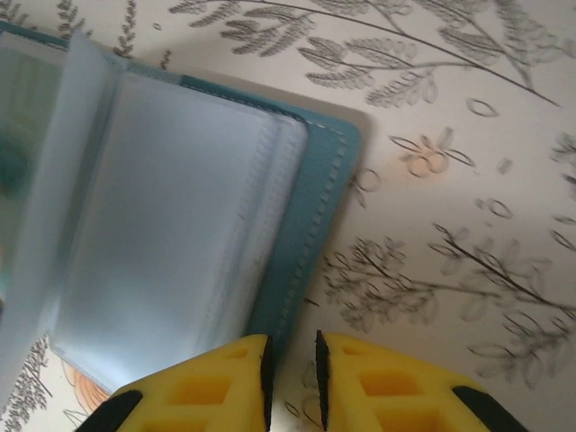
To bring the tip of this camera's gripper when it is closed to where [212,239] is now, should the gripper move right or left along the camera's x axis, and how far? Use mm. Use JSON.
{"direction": "left", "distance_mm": 22}

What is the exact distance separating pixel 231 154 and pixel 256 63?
30mm

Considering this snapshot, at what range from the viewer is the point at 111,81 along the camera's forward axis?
10.9cm

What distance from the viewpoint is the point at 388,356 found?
0.074 m

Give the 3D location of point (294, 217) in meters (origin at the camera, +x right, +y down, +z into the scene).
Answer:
(0.001, 0.000, 0.092)

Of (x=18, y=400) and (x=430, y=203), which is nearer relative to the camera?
(x=430, y=203)

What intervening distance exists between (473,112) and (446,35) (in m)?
0.020

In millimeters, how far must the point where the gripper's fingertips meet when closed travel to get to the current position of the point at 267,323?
10

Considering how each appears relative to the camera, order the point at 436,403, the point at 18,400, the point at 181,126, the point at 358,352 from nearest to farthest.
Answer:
the point at 436,403, the point at 358,352, the point at 181,126, the point at 18,400

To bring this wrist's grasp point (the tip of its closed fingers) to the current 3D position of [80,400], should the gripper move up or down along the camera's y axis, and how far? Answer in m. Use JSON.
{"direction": "down", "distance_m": 0.033}

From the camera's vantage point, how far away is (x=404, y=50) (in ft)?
0.286

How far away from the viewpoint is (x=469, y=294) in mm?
82

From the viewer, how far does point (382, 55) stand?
0.292ft

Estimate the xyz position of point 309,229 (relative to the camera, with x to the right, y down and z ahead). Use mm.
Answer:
(5, 3, 92)

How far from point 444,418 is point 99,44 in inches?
5.83

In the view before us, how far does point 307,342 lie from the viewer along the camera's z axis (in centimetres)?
9.7

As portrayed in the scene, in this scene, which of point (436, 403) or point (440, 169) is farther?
point (440, 169)

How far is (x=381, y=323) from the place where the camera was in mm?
90

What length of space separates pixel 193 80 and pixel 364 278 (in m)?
0.078

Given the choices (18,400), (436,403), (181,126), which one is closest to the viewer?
(436,403)

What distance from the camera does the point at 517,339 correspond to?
79 mm

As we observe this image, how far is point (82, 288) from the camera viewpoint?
11.4 centimetres

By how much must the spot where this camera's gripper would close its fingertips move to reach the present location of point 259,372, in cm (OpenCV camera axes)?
(-0.8, -0.4, -2.2)

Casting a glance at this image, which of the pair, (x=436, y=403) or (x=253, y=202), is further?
(x=253, y=202)

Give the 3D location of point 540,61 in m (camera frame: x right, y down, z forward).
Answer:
(0.055, -0.034, 0.077)

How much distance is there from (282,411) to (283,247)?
0.157ft
